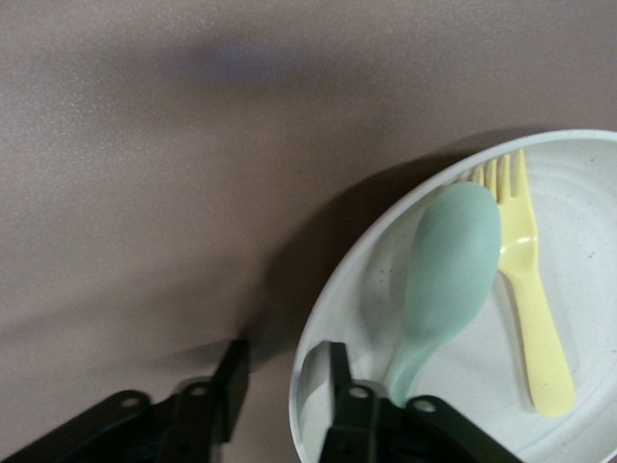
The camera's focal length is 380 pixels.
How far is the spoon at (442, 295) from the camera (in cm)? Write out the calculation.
True size ≈ 2.9 cm
Opposite edges: (407, 288), (482, 303)
Apparent size = √((482 − 407)² + (303 − 288)²) = 76 px
Distance from the camera = focal length × true size / apparent size = 380 × 2.9 / 76 = 14.5 cm
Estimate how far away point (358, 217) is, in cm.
15.3
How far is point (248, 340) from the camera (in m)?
0.161
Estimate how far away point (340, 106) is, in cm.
13.5
